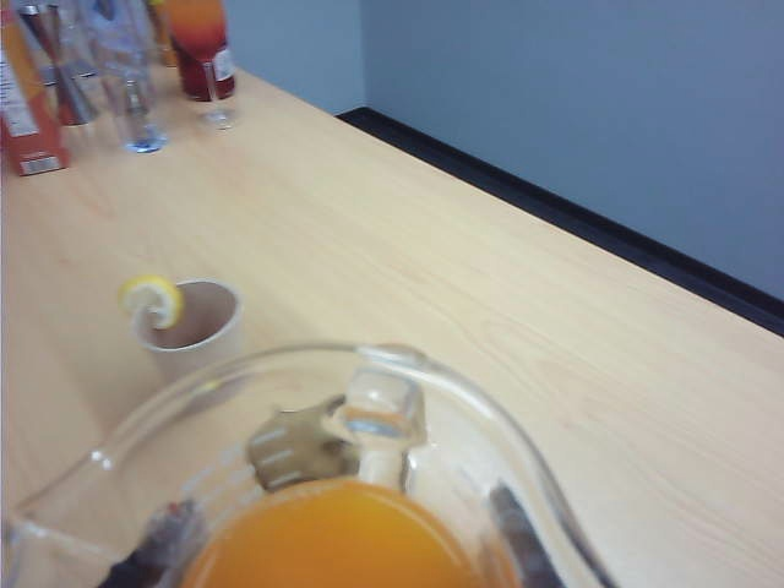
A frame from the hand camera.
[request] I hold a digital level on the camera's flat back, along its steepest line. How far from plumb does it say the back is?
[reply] About 40 degrees.
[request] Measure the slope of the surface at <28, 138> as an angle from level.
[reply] About 84 degrees.
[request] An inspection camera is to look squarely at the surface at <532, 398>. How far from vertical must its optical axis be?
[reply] About 0 degrees.
